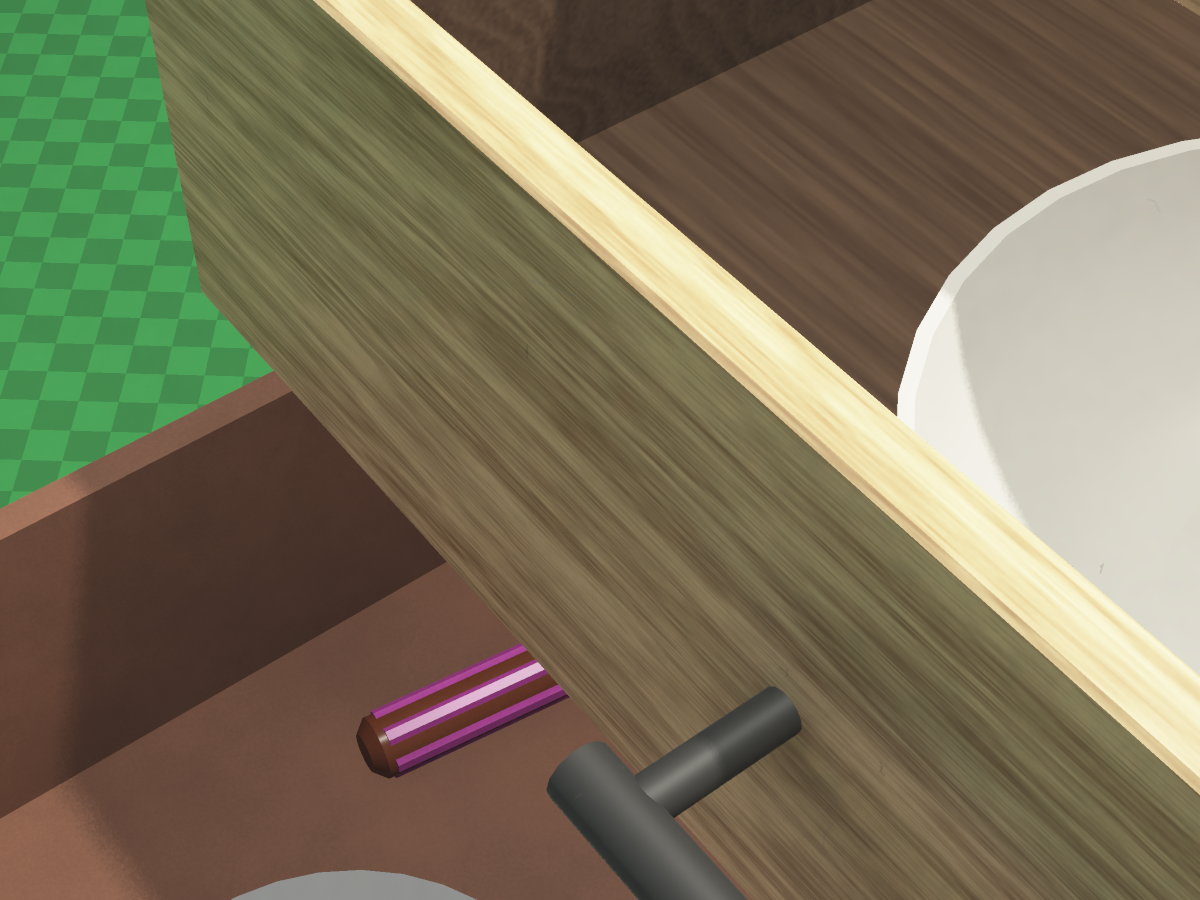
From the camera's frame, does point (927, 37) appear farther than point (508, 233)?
Yes

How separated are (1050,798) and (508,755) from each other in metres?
0.267

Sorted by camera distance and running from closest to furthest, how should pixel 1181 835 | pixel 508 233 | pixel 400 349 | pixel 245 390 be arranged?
pixel 1181 835 < pixel 508 233 < pixel 400 349 < pixel 245 390

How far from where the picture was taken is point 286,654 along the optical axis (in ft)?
1.669

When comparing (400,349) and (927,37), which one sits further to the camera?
(927,37)

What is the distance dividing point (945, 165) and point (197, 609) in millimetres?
207

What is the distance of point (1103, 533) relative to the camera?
0.372 metres

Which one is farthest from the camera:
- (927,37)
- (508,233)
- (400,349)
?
(927,37)

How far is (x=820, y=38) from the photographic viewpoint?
1.584ft

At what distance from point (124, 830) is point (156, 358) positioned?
0.321 metres

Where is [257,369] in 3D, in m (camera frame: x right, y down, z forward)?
(-0.133, -0.031, 0.759)

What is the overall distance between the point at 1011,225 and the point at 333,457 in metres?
0.179

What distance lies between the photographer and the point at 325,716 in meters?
0.496

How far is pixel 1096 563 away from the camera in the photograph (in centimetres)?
36.7

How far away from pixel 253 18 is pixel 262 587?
0.192m

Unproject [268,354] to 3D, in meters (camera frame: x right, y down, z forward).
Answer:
(-0.069, -0.020, 0.405)

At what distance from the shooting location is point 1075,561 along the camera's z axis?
36.4 cm

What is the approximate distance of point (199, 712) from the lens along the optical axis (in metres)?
0.497

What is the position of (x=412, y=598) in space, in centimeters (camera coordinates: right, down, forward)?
(-5.0, 4.0, 52.1)

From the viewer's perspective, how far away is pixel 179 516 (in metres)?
0.448

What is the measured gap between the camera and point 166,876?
46.6 centimetres

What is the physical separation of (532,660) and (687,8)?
6.42 inches
